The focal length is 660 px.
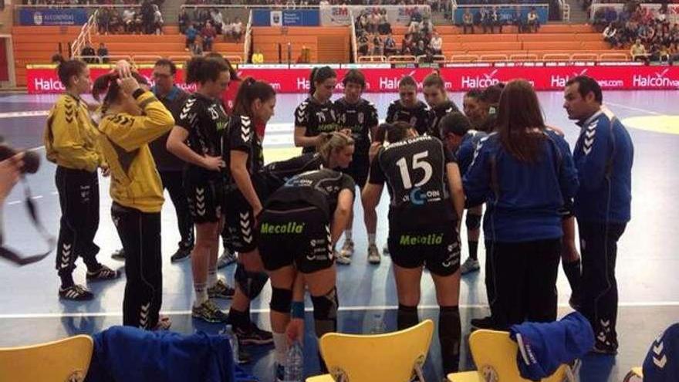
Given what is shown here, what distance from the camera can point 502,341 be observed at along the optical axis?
9.12ft

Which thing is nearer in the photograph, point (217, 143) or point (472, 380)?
point (472, 380)

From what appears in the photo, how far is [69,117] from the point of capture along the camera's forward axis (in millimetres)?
5039

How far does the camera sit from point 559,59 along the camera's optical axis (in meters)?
24.4

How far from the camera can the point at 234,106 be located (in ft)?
14.0

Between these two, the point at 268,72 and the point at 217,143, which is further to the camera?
the point at 268,72

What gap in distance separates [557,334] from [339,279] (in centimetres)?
314

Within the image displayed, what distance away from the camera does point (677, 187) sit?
8.67 m

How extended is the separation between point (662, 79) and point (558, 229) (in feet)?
67.5

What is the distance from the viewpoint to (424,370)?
4.12 m

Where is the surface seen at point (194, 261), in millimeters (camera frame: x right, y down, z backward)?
(-1040, 508, -4750)

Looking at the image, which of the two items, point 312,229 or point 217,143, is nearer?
point 312,229

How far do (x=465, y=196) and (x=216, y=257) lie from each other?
90.5 inches

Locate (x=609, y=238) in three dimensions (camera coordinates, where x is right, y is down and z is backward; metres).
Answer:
(1.67, 0.30, -4.10)

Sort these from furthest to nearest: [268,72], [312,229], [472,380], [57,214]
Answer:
[268,72] → [57,214] → [312,229] → [472,380]

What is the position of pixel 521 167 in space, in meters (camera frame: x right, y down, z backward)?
(0.97, -0.12, -3.53)

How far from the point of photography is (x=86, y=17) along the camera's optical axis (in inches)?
1051

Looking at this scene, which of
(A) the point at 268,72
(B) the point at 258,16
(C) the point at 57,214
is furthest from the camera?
(B) the point at 258,16

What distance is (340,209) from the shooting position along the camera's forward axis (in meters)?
3.67

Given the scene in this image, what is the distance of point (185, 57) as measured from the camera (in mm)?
24578

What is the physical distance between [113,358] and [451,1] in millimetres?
28285

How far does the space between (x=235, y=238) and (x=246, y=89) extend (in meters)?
0.97

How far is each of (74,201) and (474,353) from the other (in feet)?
12.0
